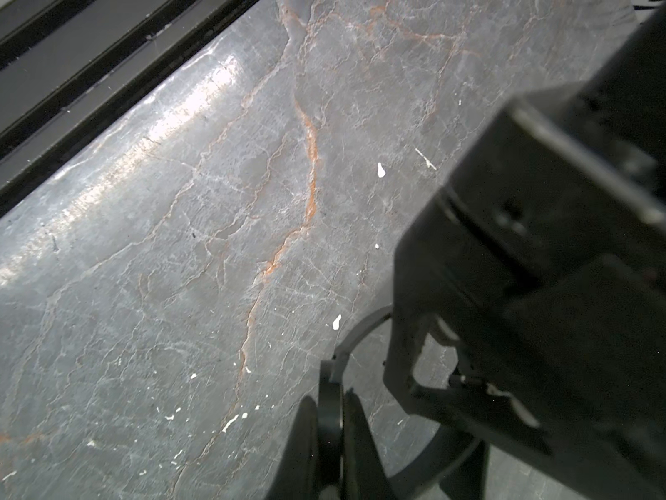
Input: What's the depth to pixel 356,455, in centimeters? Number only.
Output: 6.9
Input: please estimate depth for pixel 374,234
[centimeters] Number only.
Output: 22.4
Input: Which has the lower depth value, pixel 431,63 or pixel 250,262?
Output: pixel 250,262
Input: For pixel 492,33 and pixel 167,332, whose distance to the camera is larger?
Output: pixel 492,33
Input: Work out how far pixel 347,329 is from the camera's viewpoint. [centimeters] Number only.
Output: 22.1
